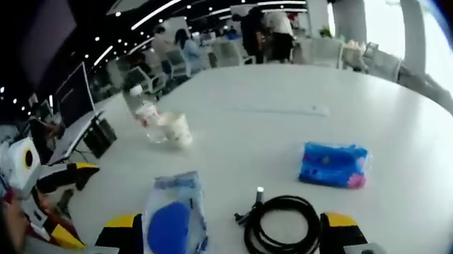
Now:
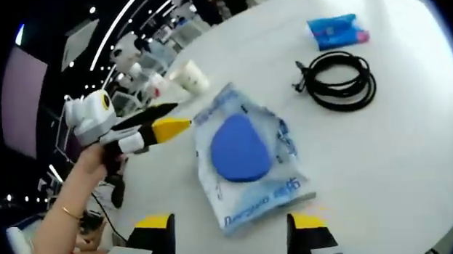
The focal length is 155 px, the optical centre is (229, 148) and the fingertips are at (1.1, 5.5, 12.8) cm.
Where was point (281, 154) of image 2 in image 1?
out of view
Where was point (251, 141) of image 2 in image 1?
[178, 236]
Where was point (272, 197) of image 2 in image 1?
out of view
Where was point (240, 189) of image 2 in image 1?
out of view
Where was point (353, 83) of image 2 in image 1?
[282, 247]
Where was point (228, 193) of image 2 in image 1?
out of view
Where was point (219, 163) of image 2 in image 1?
[151, 233]
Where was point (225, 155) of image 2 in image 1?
[158, 231]
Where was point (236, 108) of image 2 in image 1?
[186, 198]
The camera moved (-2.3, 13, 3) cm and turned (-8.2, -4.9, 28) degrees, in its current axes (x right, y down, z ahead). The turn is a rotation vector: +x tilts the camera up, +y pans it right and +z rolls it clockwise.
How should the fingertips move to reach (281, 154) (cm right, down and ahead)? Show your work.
Same point in image 1: out of view, so can't triangulate
Estimated depth: about 15.8 cm
Right of the camera: about 5.5 cm
Down from the camera: about 0.6 cm
From the fingertips = (right, down, depth) - fingertips = (5.5, 0.6, 15.8) - (1.1, 5.5, 12.8) = (4.4, -4.9, 3.0) cm
If I closed now, would that point be between the fingertips? no
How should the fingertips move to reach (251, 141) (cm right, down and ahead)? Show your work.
Same point in image 1: (178, 236)
Lens distortion: too large to triangulate
Estimated depth: about 18.6 cm
Right of the camera = (x - centre x) * depth / focal length = (251 - 229) * 18.6 / 155 = 2.6 cm
Down from the camera = (y - centre y) * depth / focal length = (141 - 148) * 18.6 / 155 = -0.8 cm
From the fingertips = (right, down, depth) - fingertips = (2.6, -0.8, 18.6) - (1.1, 5.5, 12.8) = (1.5, -6.3, 5.8) cm
If I closed now, would that point be between the fingertips? no
